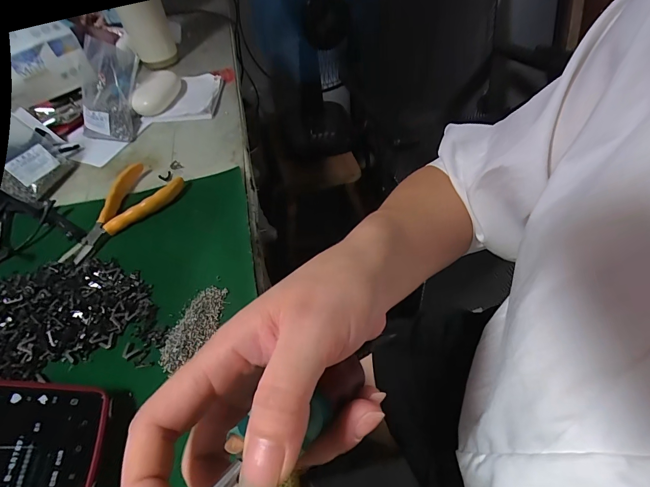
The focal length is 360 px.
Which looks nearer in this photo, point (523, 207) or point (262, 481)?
point (262, 481)

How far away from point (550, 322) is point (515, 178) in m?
0.108

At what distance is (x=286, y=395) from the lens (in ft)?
0.406

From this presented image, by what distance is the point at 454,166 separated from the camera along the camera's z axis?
0.305m

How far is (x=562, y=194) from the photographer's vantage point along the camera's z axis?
21.2 centimetres

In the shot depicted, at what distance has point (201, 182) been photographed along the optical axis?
43.7 centimetres

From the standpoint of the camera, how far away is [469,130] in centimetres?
33.1

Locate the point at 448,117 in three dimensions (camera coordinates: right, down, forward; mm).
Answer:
(507, -517, 1460)

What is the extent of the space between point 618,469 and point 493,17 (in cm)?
153.5

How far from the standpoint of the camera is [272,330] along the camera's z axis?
14.9cm

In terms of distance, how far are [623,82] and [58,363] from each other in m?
0.437

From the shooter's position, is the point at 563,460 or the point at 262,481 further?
the point at 563,460

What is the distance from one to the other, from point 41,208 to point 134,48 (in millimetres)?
373

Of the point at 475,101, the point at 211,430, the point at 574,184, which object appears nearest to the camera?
the point at 211,430

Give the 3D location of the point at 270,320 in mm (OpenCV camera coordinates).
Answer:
(-23, 32, 149)

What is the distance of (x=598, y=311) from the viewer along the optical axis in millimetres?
170

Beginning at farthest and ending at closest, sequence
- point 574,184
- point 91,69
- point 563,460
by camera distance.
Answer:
point 91,69 → point 574,184 → point 563,460

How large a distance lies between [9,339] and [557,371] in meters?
0.403

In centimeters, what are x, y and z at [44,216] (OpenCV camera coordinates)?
(-31.7, -3.0, 40.2)

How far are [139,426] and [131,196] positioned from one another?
1.215 ft

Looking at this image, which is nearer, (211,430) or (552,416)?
(211,430)

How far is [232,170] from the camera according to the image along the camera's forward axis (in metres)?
0.442

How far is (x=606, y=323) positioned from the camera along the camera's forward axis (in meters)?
0.167
